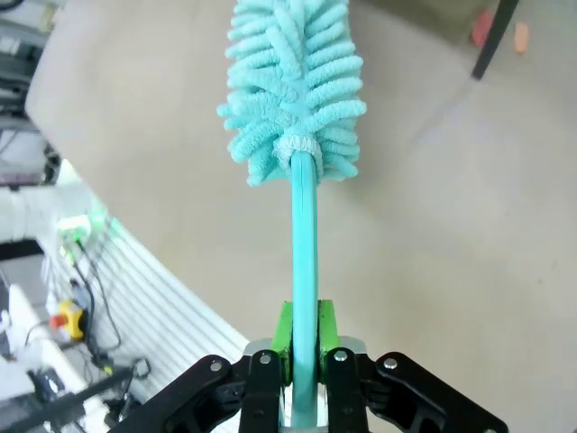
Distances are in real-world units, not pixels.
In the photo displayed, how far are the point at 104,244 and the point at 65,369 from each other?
0.368 metres

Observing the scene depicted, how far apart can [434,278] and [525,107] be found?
0.661 ft

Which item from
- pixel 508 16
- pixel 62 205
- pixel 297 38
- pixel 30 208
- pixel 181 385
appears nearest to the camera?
pixel 181 385

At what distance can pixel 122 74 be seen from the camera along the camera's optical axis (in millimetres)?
428

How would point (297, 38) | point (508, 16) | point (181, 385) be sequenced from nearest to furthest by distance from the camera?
1. point (181, 385)
2. point (297, 38)
3. point (508, 16)

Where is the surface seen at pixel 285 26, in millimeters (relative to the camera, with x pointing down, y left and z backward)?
(-85, 1, -123)

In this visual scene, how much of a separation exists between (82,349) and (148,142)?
0.663 metres

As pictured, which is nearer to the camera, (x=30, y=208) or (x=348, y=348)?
(x=348, y=348)

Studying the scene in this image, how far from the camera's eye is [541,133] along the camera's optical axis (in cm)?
24.8

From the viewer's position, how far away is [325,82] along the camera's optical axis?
0.416 ft

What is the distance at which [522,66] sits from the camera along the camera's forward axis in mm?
246

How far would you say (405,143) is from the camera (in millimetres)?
302

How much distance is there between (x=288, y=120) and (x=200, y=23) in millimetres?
358

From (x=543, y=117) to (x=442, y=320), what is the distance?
9.35 inches

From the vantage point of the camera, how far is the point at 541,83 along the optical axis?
24.0 cm

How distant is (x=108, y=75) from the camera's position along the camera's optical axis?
0.439 m

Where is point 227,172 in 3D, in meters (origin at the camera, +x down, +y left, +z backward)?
(-0.059, 0.069, -0.375)

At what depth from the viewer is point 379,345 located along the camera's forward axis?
329 mm

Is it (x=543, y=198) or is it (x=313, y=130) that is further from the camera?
(x=543, y=198)

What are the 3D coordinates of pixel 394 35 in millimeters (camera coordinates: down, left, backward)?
(-198, -114, -292)

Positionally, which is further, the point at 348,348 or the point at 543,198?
the point at 543,198

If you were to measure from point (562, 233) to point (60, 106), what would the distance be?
31.26 inches

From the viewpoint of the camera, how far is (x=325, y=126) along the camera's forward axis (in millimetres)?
130
